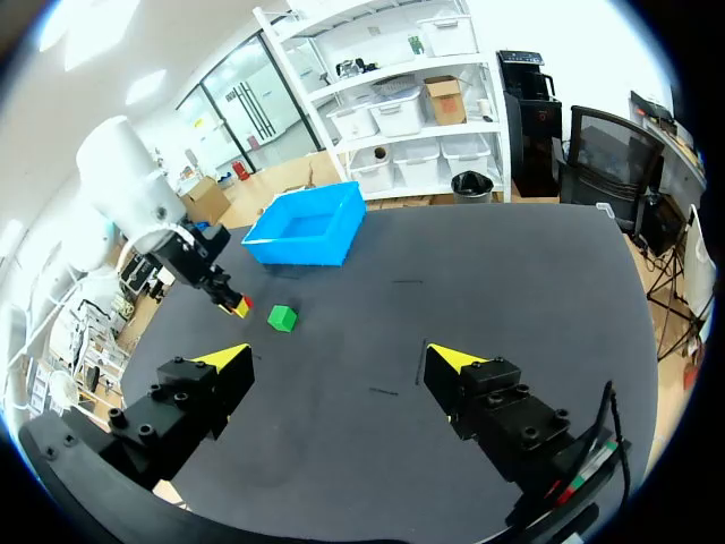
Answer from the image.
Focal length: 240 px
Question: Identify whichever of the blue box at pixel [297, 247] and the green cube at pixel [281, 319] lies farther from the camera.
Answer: blue box

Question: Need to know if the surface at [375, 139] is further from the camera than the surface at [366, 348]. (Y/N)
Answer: Y

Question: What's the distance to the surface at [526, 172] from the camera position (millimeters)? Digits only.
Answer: 1176

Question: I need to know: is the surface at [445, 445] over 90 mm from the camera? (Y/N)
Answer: Y

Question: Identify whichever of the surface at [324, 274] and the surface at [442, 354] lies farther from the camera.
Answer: surface at [324, 274]

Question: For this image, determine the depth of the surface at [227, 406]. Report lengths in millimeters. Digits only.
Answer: 75

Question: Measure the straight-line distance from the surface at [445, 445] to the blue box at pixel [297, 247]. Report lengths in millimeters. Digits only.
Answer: 372

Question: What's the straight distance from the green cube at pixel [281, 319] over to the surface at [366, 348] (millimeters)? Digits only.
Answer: 137

